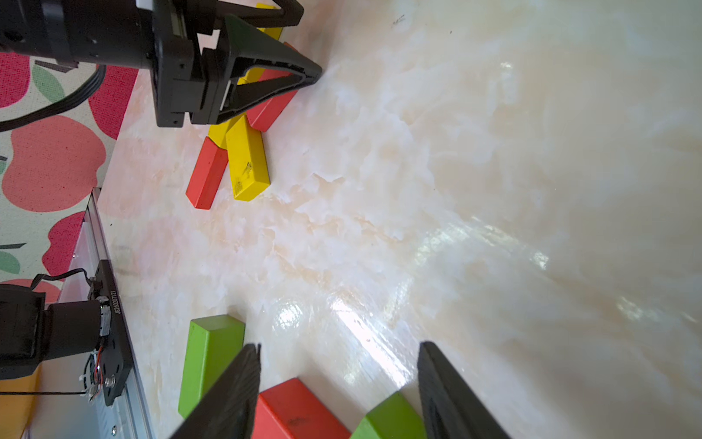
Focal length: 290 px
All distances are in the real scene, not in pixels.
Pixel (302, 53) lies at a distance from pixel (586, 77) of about 18.0 cm.
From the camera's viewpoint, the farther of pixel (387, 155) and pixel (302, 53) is pixel (302, 53).
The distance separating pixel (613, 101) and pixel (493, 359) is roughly 10.5 cm.
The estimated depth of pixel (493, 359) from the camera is 12.9 cm.
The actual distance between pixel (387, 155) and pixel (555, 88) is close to 8.0 cm.
